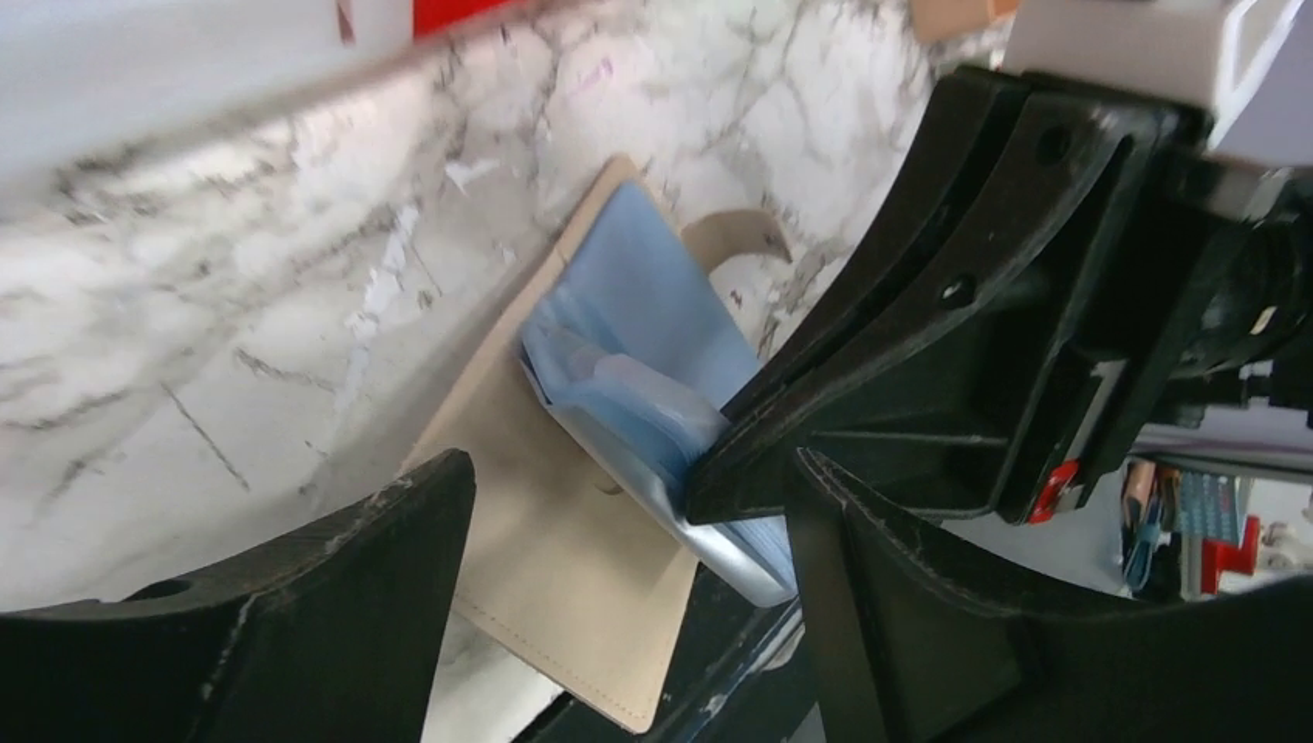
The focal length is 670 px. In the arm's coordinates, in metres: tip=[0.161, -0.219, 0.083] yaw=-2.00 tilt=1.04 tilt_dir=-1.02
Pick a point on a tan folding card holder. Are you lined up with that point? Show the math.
Tan folding card holder: at (576, 573)
Going straight down, the gripper lands at: (570, 450)
Offset right in the image: about 0.021 m
Offset up in the image: about -0.044 m
Image right, in the arm's axes = (cos(yaw), sin(yaw)) = (cos(-2.00), sin(-2.00)) = (-0.416, -0.909)
Image up, in the arm's axes = (-sin(yaw), cos(yaw)) = (0.909, -0.416)
Move = offset right * image right + offset up * image up = 0.021 * (-0.416, -0.909) + (-0.044) * (0.909, -0.416) = (-0.049, -0.001) m
New position = tip + move = (0.161, -0.219) + (-0.049, -0.001) = (0.112, -0.220) m
Length of the move = sqrt((-0.049)^2 + (-0.001)^2) = 0.049 m
Lined up (within 0.02 m)? 0.049 >= 0.02, so no
